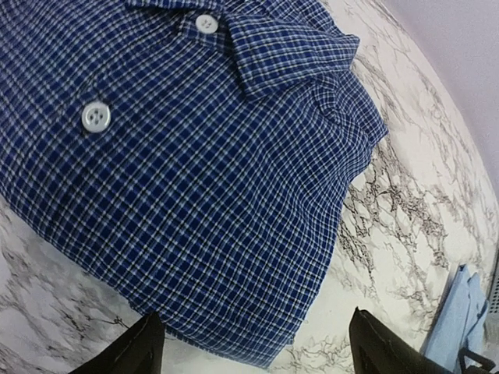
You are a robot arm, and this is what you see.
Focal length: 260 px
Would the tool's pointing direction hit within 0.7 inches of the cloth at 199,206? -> no
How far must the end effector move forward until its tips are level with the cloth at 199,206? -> It's 1.5 inches.
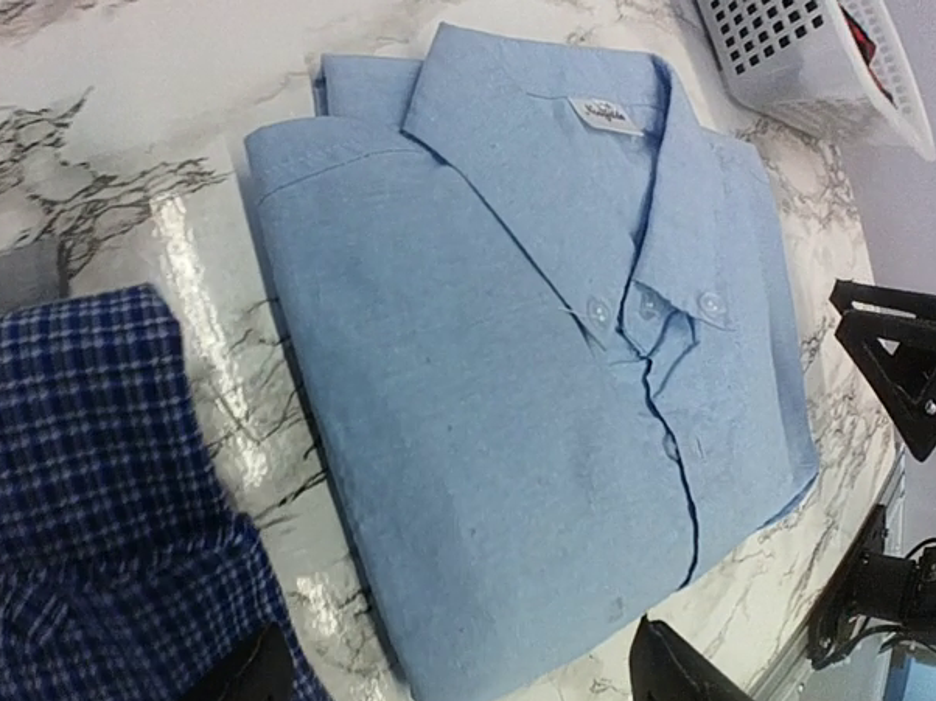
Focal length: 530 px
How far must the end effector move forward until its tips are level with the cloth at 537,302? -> It's 3.7 inches.
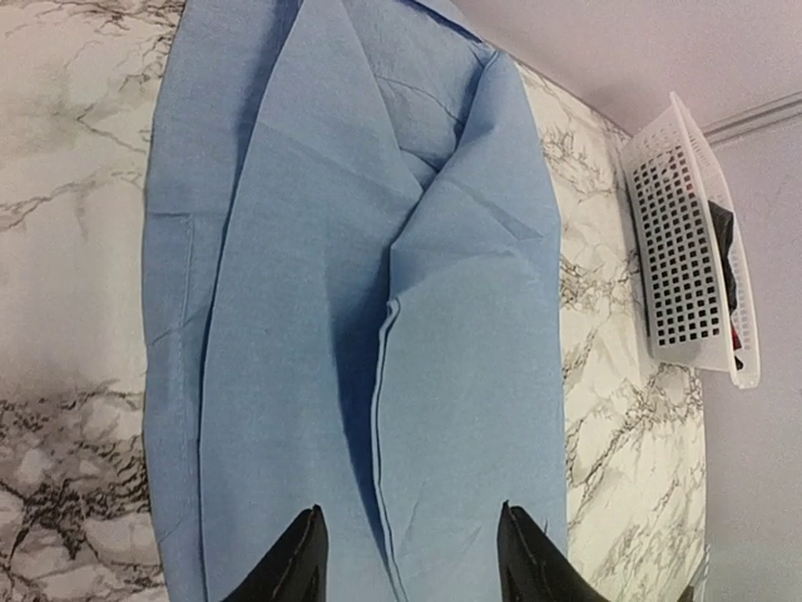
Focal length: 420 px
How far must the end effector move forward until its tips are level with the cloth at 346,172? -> It's 5.4 inches.
